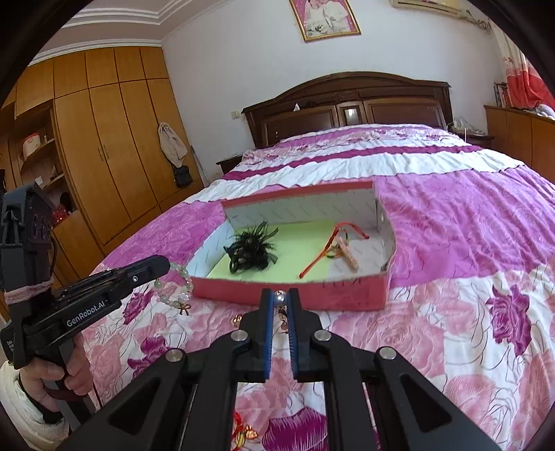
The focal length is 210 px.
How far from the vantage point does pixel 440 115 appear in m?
1.204

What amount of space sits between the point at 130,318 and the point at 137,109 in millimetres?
2319

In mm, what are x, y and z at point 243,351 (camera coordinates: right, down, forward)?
(-12, 39, 68)

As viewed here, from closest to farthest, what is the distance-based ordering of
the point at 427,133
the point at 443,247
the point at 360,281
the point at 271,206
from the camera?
the point at 360,281 < the point at 443,247 < the point at 271,206 < the point at 427,133

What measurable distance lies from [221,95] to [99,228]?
1818mm

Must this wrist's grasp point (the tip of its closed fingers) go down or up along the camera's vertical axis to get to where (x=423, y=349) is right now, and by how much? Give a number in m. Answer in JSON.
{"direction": "down", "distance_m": 0.059}

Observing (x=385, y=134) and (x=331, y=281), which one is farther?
(x=385, y=134)

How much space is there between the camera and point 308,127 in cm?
173.2

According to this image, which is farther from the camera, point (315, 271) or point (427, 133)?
point (427, 133)

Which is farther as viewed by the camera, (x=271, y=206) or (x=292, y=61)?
(x=292, y=61)

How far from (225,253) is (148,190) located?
198.3 cm

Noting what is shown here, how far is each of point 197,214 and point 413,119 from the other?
1.855 m

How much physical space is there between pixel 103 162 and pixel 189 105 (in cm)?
125.1

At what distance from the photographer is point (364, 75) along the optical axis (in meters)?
1.340

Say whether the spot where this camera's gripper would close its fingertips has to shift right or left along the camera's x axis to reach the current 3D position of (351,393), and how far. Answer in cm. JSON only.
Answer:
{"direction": "right", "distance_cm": 1.8}

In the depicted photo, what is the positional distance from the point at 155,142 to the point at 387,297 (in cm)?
245.6

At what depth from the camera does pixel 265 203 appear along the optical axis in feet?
1.177

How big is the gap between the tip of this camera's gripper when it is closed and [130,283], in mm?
113

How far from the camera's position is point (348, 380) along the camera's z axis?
4.9cm

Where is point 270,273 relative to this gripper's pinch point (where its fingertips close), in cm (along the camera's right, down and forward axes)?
(-1.2, 1.0, 17.5)

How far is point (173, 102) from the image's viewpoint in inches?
77.13

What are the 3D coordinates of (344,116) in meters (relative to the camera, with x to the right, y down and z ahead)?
(0.589, -1.100, 1.574)

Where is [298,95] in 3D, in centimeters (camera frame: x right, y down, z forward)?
(19.6, -137.0, 164.9)

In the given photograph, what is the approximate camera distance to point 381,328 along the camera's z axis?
17.8 cm

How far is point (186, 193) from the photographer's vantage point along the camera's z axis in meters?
2.305

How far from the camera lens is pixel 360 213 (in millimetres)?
311

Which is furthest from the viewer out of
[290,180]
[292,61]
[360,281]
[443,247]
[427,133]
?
[292,61]
